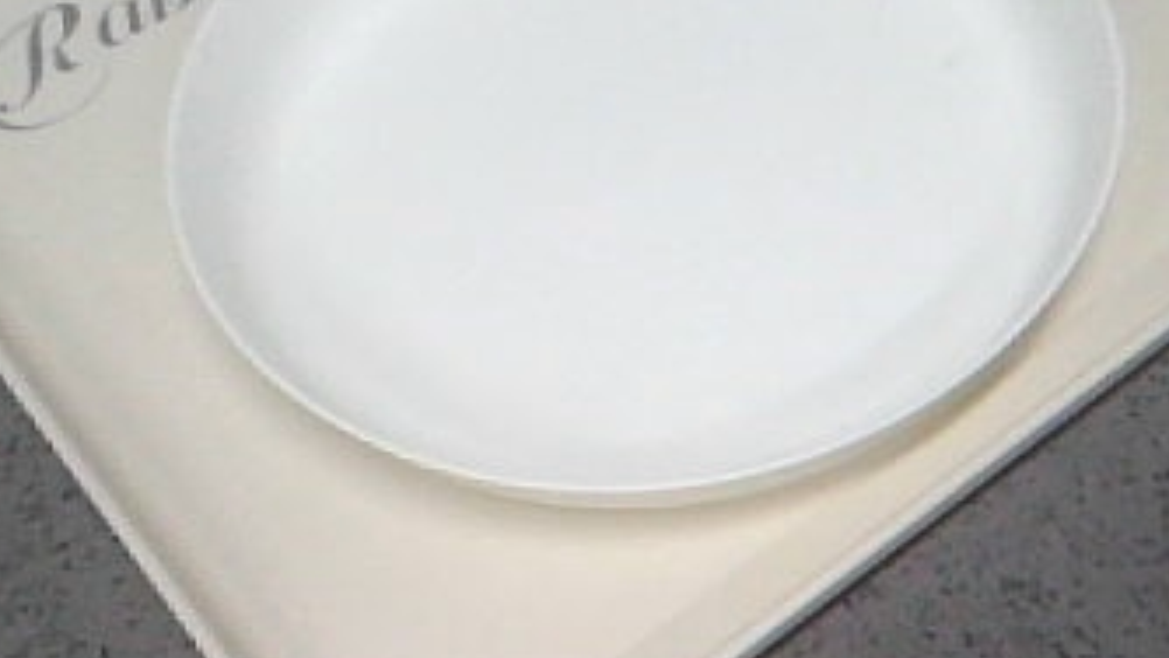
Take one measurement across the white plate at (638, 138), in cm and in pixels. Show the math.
Actual size ~ 18.1 cm
Opposite edges: (169, 145), (1118, 145)
Size in pixels = 1118 - 169 = 949 px
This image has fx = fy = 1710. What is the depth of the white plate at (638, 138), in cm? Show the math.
Depth = focal length * actual size / size in pixels = 1710 * 18.1 / 949 = 32.6 cm
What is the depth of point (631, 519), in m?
0.306
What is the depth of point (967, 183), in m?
0.334
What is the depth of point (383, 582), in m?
0.303
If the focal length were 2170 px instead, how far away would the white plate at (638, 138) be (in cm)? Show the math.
Depth = focal length * actual size / size in pixels = 2170 * 18.1 / 949 = 41.4 cm
